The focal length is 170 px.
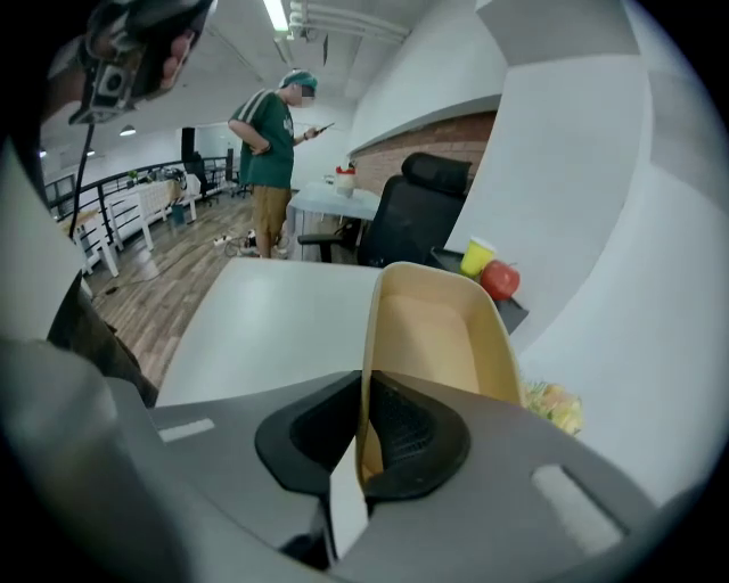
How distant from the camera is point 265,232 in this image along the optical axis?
47.49 inches

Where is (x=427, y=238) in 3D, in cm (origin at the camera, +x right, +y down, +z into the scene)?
(27.7, -21.6, 71.7)

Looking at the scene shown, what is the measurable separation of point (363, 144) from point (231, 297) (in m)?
3.101

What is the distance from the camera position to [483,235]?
0.425m

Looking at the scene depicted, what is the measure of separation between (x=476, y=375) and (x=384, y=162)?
2241 mm

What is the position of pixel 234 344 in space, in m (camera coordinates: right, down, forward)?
(-0.172, 0.075, 0.187)

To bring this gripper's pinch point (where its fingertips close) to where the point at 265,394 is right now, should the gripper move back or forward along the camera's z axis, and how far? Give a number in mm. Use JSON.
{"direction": "back", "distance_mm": 37}

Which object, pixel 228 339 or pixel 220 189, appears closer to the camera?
pixel 228 339

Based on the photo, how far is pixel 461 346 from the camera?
157 mm

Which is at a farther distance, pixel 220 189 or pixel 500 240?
pixel 220 189

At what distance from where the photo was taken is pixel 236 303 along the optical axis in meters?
0.235

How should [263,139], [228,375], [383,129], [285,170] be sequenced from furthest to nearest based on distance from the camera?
[383,129] → [285,170] → [263,139] → [228,375]

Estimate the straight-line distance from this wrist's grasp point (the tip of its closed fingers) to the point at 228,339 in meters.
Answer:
0.195

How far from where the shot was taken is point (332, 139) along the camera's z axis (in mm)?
3837

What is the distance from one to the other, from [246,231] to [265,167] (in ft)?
5.624

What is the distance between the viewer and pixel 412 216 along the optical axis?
0.762 meters

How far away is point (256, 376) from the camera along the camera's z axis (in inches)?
6.64

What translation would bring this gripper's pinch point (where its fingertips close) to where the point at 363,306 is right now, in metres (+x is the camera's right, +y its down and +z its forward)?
(0.005, -0.019, 0.192)

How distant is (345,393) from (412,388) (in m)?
0.036

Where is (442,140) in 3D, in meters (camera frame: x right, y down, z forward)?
(0.475, -0.900, 0.807)

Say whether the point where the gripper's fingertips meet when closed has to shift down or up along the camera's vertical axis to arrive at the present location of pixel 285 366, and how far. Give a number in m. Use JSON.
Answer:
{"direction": "down", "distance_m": 0.044}

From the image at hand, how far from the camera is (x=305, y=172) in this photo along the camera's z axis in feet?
13.783

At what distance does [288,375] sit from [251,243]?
2.067 metres

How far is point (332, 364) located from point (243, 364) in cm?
11.1

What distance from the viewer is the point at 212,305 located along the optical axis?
217mm

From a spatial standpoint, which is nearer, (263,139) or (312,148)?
(263,139)

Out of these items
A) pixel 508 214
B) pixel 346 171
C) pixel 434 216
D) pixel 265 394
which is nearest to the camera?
pixel 265 394
